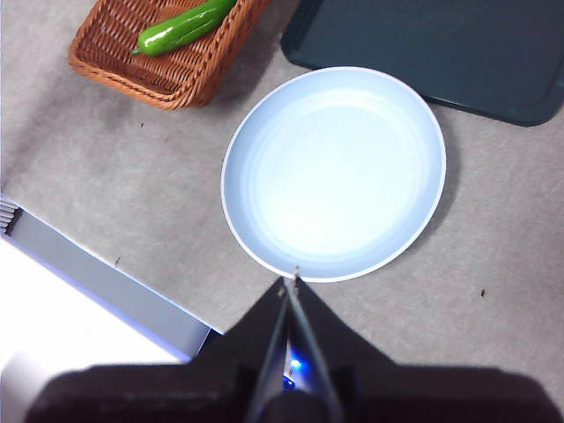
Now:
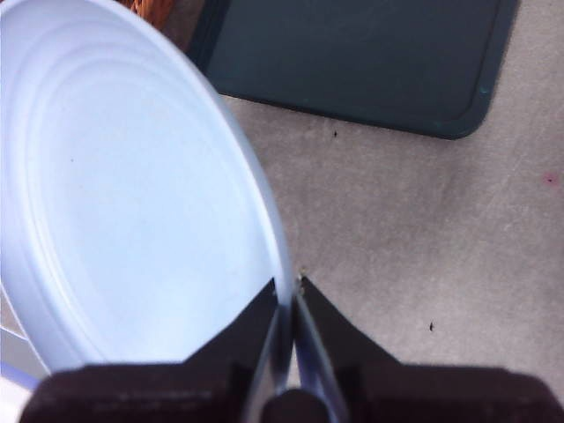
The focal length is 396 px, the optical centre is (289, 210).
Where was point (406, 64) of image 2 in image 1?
[489, 56]
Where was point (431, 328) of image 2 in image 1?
[482, 294]
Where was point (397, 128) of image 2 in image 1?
[473, 111]
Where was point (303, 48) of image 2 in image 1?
[393, 33]
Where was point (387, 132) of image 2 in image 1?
[462, 114]
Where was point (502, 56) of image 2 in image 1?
out of view
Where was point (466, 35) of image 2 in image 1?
[549, 35]
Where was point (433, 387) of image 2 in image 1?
on the gripper
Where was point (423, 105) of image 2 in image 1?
[501, 93]
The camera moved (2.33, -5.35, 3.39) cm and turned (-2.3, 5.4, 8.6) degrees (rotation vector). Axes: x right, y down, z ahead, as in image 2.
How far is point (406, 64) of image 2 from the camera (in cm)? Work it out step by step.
Same point in image 1: (489, 56)
Lens distortion: small
With the camera's turn undone = (489, 56) rotated by (2.3, -5.4, -8.6) degrees = (422, 19)
Parallax in y = 19 - 64 = -45 px
Pixels from centre = 19 - 210 = -191 px
Depth = (focal length * move down - pixels from centre * move ahead) / parallax = (396 * (-5.35) - (-191) * 3.39) / (-45) = (-2118.6 - (-647.49)) / (-45) = -1471.11 / (-45) = 32.7 cm
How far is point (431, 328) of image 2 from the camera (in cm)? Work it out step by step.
Same point in image 1: (482, 294)
Lens distortion: small
With the camera's turn undone = (482, 294) rotated by (2.3, -5.4, -8.6) degrees = (445, 249)
Parallax in y = 249 - 328 = -79 px
Pixels from centre = 249 - 210 = 39 px
Depth = (focal length * move down - pixels from centre * move ahead) / parallax = (396 * (-5.35) - 39 * 3.39) / (-79) = (-2118.6 - 132.21) / (-79) = -2250.81 / (-79) = 28.5 cm
